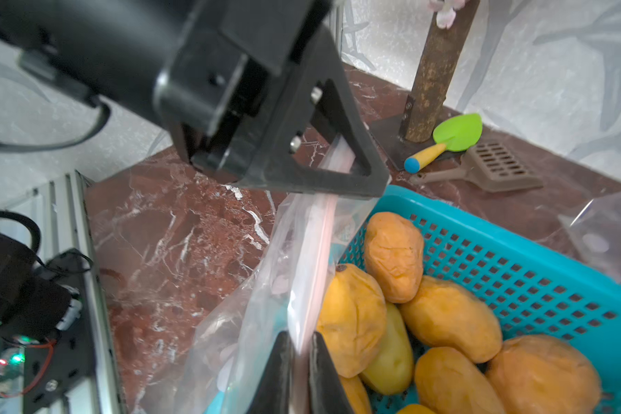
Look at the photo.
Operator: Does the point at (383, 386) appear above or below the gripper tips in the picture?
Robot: below
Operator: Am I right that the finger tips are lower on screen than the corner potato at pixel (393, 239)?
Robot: yep
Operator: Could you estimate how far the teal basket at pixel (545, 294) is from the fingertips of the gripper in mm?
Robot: 251 millimeters
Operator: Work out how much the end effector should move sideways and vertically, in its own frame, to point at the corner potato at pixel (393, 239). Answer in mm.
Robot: right 91 millimeters, down 37 millimeters
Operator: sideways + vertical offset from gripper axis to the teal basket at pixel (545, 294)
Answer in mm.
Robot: right 222 millimeters, down 69 millimeters
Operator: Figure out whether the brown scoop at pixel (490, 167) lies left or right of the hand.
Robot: right
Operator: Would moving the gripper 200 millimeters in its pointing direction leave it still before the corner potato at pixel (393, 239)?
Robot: nope
